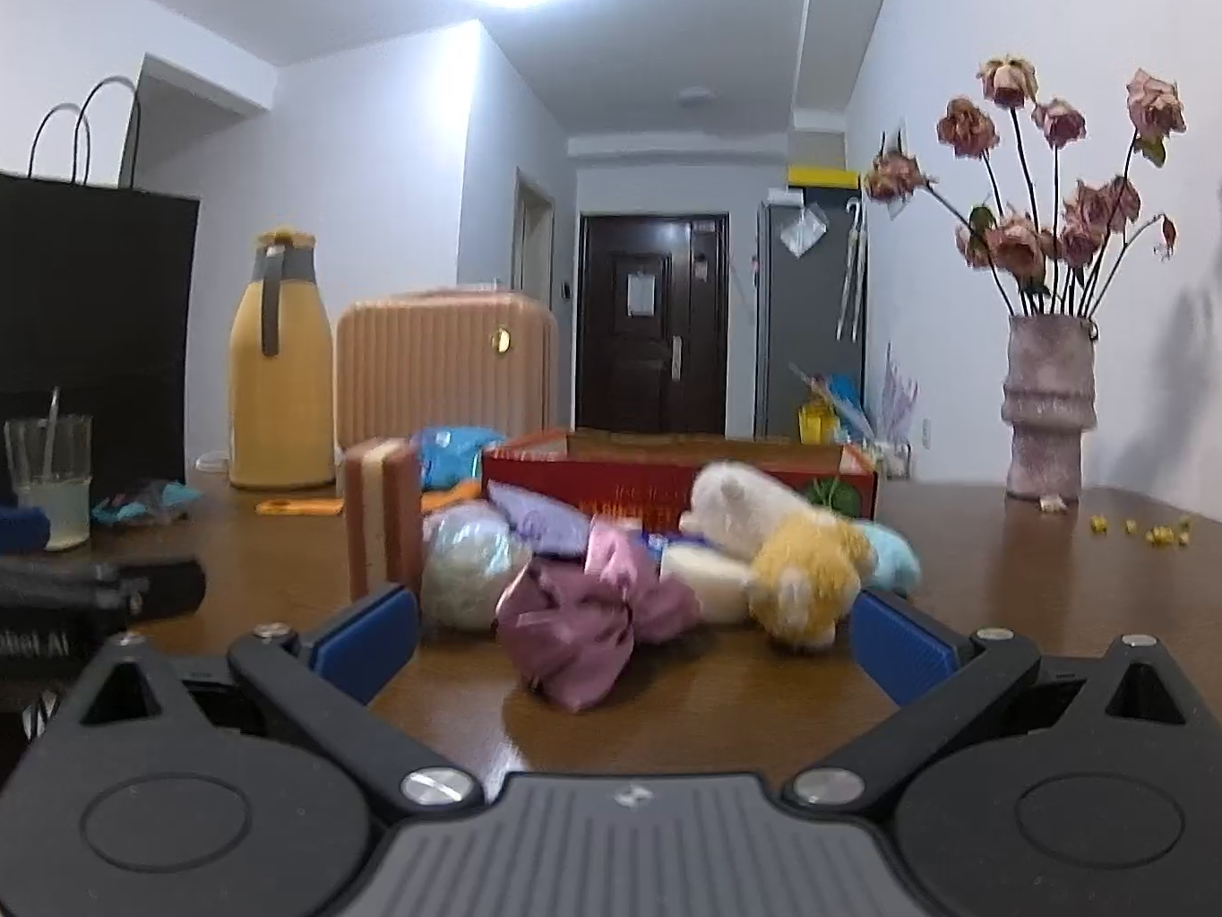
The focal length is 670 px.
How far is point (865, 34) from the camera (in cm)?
266.0
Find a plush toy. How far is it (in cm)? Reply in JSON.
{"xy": [805, 582], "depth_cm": 31.5}
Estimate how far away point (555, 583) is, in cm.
27.7
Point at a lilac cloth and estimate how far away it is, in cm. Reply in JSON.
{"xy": [546, 525], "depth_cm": 41.0}
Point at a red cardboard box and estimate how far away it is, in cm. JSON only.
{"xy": [626, 477], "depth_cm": 52.1}
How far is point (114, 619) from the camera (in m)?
0.122
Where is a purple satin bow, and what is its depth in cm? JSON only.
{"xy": [567, 623], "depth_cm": 27.1}
